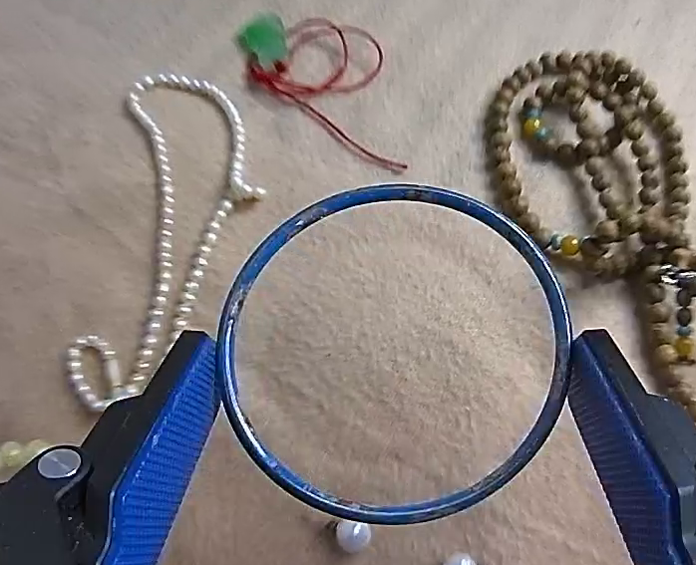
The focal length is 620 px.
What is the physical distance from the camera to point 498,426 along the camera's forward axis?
0.159 m

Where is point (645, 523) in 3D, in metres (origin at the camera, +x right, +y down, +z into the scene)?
(0.040, 0.035, 0.074)

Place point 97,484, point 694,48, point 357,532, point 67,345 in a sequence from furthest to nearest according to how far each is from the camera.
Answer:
1. point 694,48
2. point 67,345
3. point 357,532
4. point 97,484

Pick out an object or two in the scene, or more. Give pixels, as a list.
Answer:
- brown wooden bead strand (616, 196)
- white pearl necklace (188, 244)
- blue bangle (394, 354)

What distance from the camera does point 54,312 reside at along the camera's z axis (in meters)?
0.190

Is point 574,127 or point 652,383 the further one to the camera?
point 574,127

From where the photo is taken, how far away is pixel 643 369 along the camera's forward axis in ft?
0.525

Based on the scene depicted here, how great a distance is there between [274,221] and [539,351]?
0.298ft

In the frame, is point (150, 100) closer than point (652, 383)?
No

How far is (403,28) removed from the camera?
225 mm

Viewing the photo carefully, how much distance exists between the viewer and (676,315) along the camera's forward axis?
15.9cm

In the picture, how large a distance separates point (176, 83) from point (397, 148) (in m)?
0.093

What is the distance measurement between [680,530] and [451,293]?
11.6 cm

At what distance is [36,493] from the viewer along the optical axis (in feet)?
0.240

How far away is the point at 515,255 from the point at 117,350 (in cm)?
12.6

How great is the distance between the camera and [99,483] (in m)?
0.077

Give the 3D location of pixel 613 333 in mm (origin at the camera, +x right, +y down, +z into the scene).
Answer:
(76, 17, 166)

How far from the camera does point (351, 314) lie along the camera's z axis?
7.03 inches
